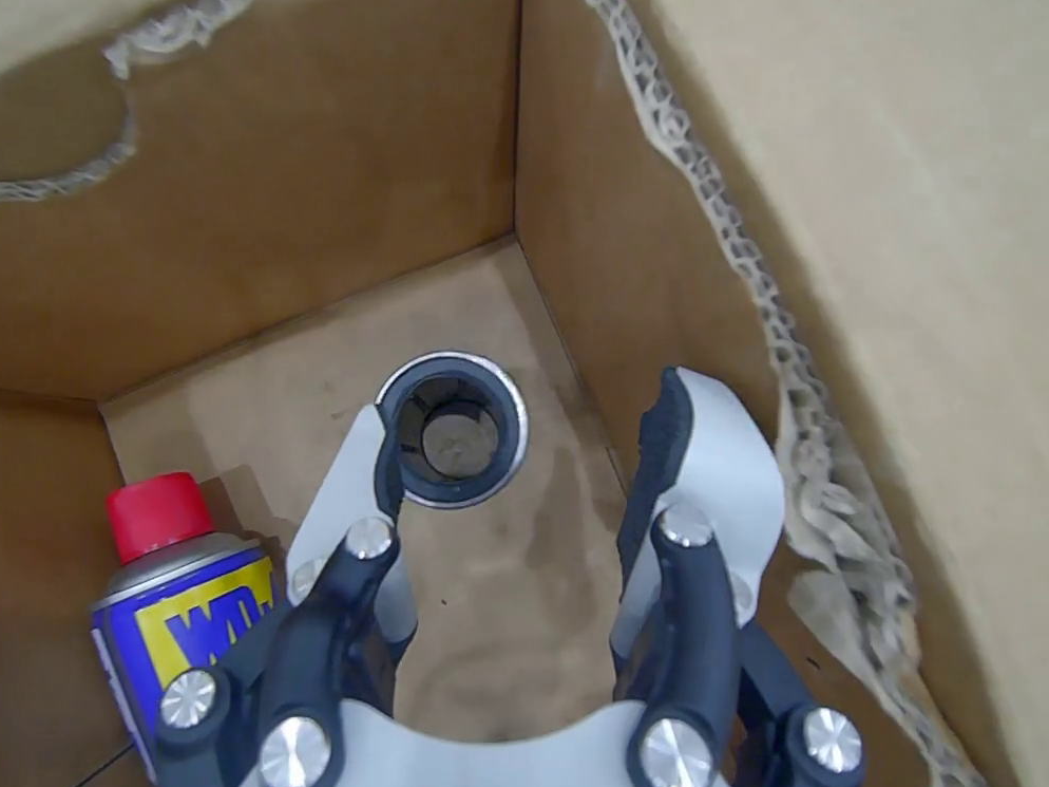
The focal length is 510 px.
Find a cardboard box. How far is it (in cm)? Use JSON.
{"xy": [823, 145], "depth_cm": 7.8}
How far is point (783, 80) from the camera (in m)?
0.08
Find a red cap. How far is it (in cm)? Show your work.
Location: (157, 512)
Opposite edges: (144, 480), (168, 545)
Size in the image = √((168 − 144)² + (545 − 480)²) = 69 px
Actual size ≈ 2.6 cm
Distance from the camera = focal length × actual size / size in the image = 510 × 2.6 / 69 = 19.2 cm
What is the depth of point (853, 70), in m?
0.08
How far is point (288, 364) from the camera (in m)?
0.24
